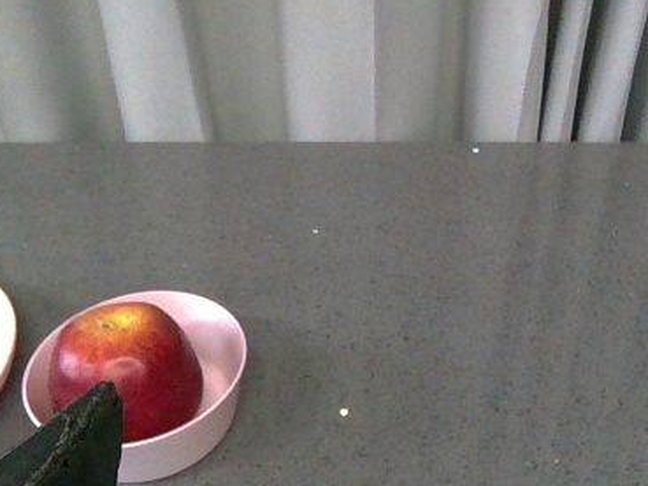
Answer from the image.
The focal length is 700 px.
The bowl at <215, 332> is located 33.6 cm from the end effector's fingertips.
The apple at <129, 343> is located 28.2 cm from the end effector's fingertips.
